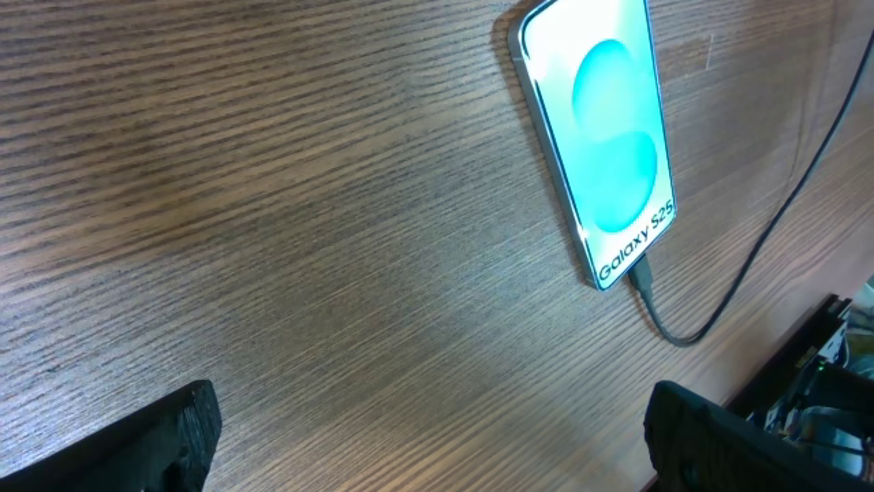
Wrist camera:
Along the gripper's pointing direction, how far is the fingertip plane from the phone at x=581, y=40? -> That'd be 0.116 metres.
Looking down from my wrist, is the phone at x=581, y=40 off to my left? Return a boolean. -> False
